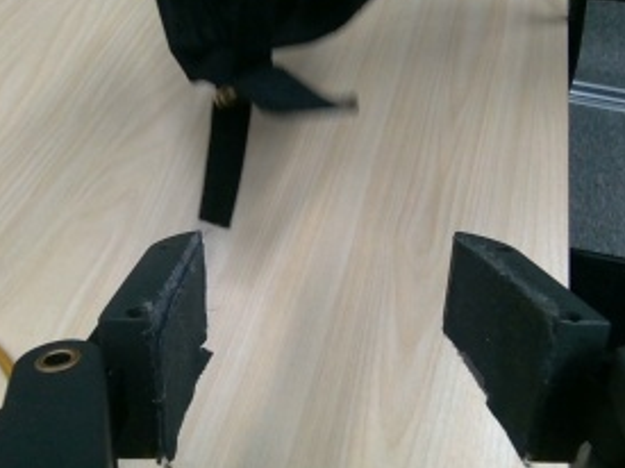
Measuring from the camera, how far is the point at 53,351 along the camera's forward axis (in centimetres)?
6.8

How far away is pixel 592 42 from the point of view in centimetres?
141.4

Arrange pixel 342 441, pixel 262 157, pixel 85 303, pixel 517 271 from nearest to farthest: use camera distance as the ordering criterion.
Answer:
pixel 517 271
pixel 342 441
pixel 85 303
pixel 262 157

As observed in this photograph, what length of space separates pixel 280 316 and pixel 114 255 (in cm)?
9.4

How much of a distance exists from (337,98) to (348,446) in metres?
0.211

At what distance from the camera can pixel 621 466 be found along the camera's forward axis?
0.217ft

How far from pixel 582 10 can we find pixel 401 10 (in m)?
0.132

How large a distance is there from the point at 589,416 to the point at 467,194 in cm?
21.2

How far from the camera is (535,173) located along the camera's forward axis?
285 mm

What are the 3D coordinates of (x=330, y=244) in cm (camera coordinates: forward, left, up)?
(25.7, -0.9, -0.5)

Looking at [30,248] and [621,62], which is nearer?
[30,248]

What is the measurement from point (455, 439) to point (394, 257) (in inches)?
3.50

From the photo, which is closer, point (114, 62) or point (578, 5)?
point (114, 62)

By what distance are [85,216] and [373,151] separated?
168 mm

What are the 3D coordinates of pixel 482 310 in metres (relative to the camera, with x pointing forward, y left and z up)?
(0.091, -0.031, -0.014)

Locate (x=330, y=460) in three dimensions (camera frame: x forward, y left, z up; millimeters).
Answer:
(198, -7, -91)

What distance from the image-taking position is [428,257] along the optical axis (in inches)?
9.97

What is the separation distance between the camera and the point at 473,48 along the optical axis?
0.349m

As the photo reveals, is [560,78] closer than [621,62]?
Yes

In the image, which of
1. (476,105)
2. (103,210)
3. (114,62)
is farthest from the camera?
(114,62)

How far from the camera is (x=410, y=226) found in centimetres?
26.4

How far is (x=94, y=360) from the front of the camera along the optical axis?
6.7 centimetres

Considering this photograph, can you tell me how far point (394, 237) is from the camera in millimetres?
260
